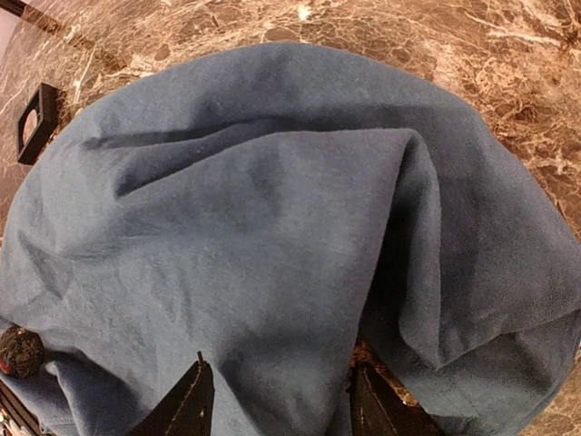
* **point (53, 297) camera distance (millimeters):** 153
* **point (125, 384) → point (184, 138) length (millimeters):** 164
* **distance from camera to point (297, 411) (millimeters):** 92
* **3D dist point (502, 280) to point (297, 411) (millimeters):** 91
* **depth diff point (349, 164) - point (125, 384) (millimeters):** -88
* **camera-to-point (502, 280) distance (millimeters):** 99
